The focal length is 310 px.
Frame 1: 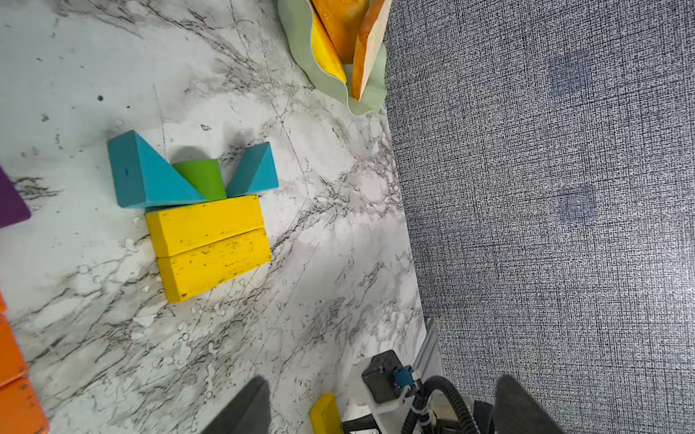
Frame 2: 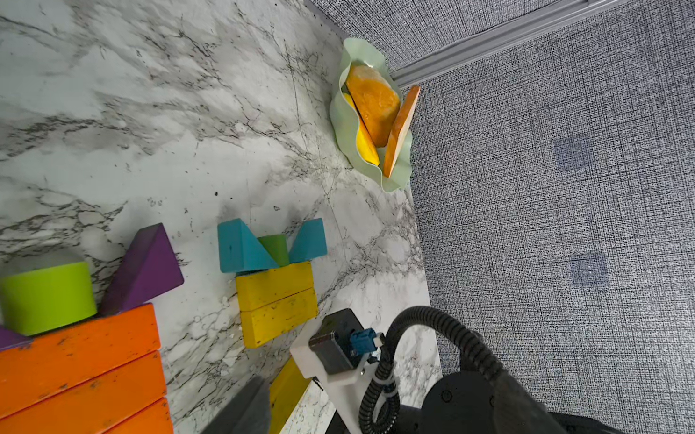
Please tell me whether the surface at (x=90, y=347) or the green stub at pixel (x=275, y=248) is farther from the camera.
I think the green stub at pixel (x=275, y=248).
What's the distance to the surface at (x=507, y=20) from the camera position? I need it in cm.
The surface at (x=507, y=20) sits about 62.1 centimetres away.
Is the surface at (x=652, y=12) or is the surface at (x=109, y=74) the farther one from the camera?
The surface at (x=652, y=12) lies farther out.
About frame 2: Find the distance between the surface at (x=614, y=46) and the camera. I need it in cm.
The camera is 55.2 centimetres from the surface at (x=614, y=46).
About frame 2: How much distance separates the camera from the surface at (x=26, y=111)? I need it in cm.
The camera is 19.2 centimetres from the surface at (x=26, y=111).
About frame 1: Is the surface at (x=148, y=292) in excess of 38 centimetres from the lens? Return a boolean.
False
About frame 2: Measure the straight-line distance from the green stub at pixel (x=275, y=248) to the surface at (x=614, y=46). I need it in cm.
roughly 71.2 centimetres
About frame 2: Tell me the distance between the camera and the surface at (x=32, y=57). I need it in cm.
19.8 centimetres, roughly.
